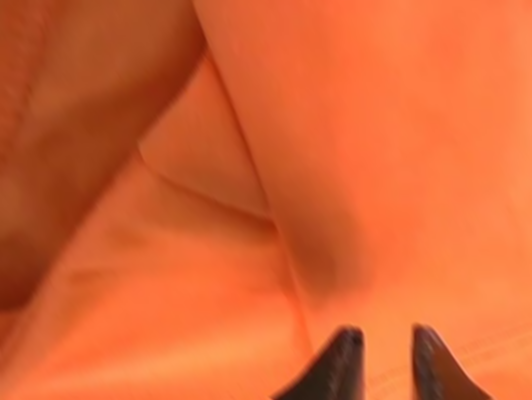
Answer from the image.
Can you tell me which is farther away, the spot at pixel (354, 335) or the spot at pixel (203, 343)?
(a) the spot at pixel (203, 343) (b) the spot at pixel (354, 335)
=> (a)
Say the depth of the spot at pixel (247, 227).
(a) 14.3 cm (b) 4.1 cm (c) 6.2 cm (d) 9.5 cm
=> (a)
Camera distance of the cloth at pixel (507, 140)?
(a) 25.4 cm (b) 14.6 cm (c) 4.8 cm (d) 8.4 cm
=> (b)
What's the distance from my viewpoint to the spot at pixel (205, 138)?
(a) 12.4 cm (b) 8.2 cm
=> (a)
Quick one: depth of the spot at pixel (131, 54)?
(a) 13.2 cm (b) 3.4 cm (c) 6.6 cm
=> (a)
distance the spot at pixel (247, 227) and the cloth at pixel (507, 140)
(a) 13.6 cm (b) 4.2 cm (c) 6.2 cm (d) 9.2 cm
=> (c)
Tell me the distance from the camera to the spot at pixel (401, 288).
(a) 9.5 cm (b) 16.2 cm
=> (b)
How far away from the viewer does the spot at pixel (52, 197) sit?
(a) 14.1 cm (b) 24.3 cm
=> (a)
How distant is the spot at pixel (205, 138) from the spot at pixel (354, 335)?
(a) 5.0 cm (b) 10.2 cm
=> (a)
